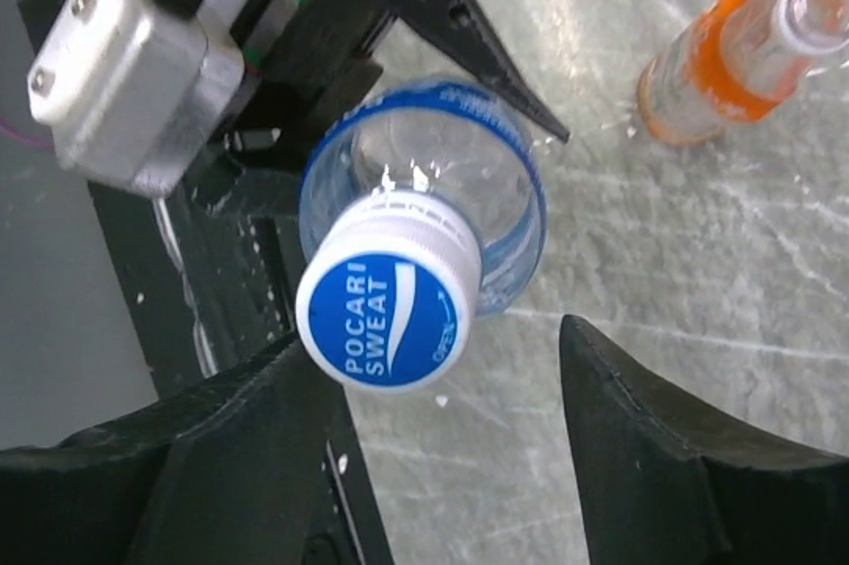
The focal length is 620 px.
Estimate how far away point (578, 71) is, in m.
0.435
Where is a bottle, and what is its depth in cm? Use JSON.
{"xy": [790, 13], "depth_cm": 22.4}
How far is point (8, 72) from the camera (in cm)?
46.5
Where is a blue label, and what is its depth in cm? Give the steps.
Pixel: (382, 318)
Opposite edges: (309, 320), (456, 320)
Size in pixels = 456 - 309 = 147 px
Actual size ≈ 2.4 cm
Depth = focal length × actual size / size in pixels = 620 × 2.4 / 147 = 10.1 cm
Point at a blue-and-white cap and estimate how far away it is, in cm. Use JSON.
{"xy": [392, 279], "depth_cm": 9.8}
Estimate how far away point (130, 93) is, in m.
0.127
